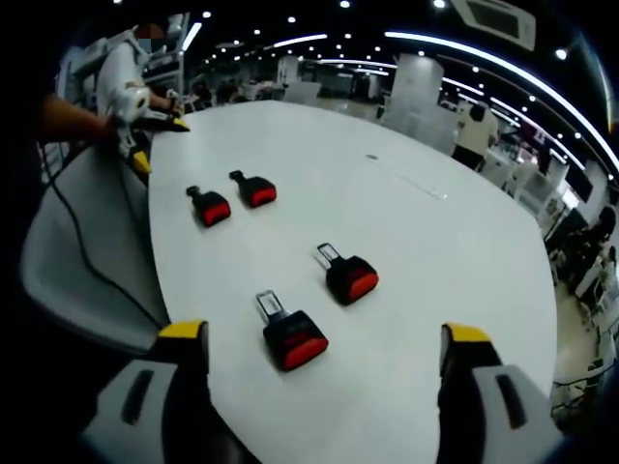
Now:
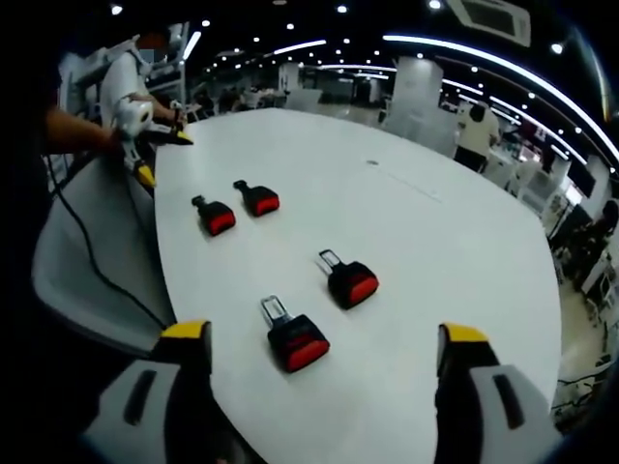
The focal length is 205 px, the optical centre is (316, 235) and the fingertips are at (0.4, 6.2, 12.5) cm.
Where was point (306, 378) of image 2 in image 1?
[302, 376]
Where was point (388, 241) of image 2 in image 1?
[387, 235]
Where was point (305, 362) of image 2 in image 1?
[302, 360]
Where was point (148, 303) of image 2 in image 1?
[140, 297]
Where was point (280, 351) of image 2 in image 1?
[277, 349]
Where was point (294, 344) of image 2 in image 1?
[291, 342]
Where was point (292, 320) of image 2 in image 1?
[289, 316]
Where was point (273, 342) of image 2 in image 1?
[269, 339]
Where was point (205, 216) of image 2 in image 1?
[200, 206]
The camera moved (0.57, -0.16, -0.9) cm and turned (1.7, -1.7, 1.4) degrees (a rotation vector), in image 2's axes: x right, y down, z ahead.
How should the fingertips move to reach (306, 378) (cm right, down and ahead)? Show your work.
Same point in image 1: (302, 376)
Lens distortion: too large to triangulate
Estimated depth ≈ 16.6 cm
Right of the camera ≈ -1.1 cm
Down from the camera ≈ 14.1 cm
From the fingertips = (right, down, depth) - fingertips = (-1.1, 14.1, 16.6) - (0.4, 6.2, 12.5) = (-1.5, 7.9, 4.1) cm
Between the fingers? no
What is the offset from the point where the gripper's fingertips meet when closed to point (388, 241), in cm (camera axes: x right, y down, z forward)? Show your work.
Same point in image 1: (387, 235)
Lens distortion: small
Without the rotation = (387, 235) rotated by (-1.7, 1.7, -1.4) degrees = (394, 239)
Disparity in x = 394 - 388 = 6 px, too small to triangulate
Estimated depth ≈ 32.8 cm
Right of the camera ≈ 12.0 cm
Down from the camera ≈ 0.9 cm
From the fingertips = (right, down, depth) - fingertips = (12.0, 0.9, 32.8) - (0.4, 6.2, 12.5) = (11.6, -5.3, 20.3) cm
Between the fingers? no
